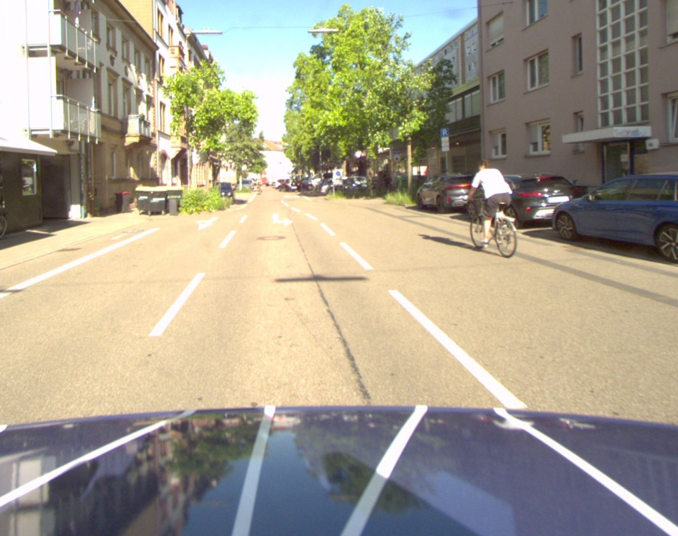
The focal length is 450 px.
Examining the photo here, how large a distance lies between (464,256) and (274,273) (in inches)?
161

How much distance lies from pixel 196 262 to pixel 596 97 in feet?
47.5

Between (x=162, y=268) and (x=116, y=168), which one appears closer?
(x=162, y=268)

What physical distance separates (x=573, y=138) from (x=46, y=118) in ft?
57.0

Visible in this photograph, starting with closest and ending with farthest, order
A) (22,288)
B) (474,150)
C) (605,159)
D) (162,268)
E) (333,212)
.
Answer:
1. (22,288)
2. (162,268)
3. (605,159)
4. (333,212)
5. (474,150)

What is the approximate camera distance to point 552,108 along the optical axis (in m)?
18.1

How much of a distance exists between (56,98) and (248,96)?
9008 millimetres

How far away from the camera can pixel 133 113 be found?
23574 mm

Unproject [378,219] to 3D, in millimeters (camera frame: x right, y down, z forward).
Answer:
(1379, -1857, 17365)

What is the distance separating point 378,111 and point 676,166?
13.9 m

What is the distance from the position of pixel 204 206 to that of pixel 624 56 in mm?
17667

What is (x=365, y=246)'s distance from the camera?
11079mm

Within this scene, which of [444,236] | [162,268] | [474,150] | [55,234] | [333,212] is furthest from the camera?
[474,150]

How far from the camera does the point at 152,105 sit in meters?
27.6

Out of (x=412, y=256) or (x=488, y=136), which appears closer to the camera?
(x=412, y=256)

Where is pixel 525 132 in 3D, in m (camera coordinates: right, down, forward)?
(7.93, -5.92, 20.16)

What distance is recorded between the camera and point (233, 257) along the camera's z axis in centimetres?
949

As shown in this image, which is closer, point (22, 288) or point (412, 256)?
point (22, 288)

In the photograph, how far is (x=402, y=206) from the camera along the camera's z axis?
78.7 ft

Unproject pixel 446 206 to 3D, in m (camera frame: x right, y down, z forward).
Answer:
(3.99, -2.44, 18.02)

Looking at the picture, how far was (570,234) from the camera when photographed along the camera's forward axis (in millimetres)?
10818

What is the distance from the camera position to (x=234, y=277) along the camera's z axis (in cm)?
766

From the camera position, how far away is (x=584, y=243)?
1134 cm
